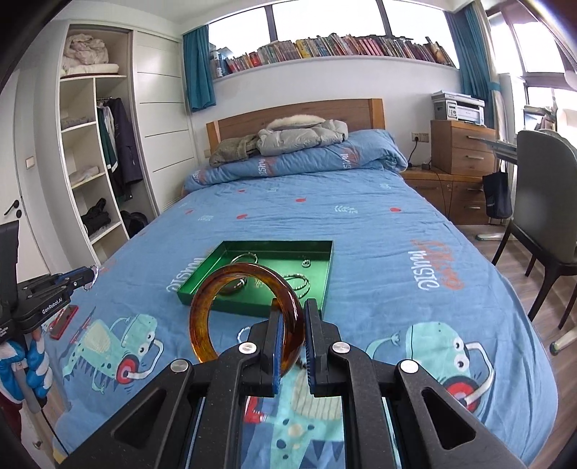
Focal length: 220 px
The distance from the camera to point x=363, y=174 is 1.24 meters.
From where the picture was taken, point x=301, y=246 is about 0.54 meters away.
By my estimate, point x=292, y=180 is 1.26 meters from the camera.
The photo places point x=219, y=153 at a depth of 1.41 meters.
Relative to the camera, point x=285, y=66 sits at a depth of 1.46 meters.
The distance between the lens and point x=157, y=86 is 1.26 meters.
